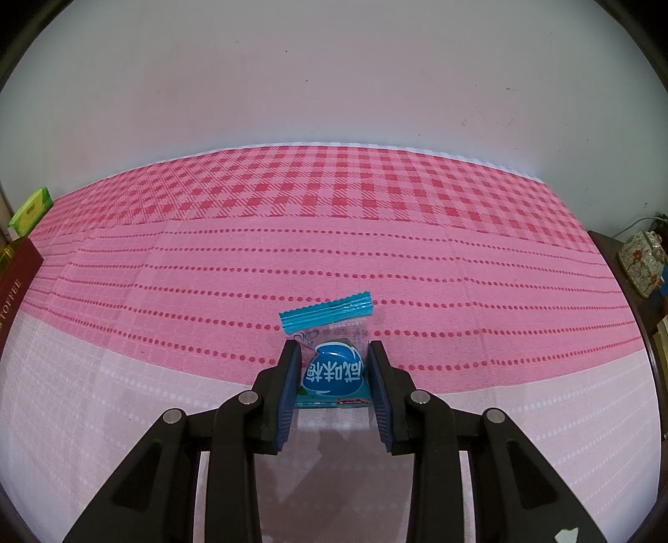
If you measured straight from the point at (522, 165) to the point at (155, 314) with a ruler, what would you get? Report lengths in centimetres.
roughly 49.3 centimeters
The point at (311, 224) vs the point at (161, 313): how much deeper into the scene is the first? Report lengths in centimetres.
roughly 5.2 centimeters
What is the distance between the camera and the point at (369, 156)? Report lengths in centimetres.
roughly 28.3 centimeters
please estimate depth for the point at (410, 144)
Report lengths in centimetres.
roughly 30.5 centimeters
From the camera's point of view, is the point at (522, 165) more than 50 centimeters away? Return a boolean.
false
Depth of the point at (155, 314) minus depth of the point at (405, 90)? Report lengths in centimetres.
roughly -10.8 centimeters
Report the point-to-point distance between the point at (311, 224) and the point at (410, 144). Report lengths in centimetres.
roughly 22.0 centimeters
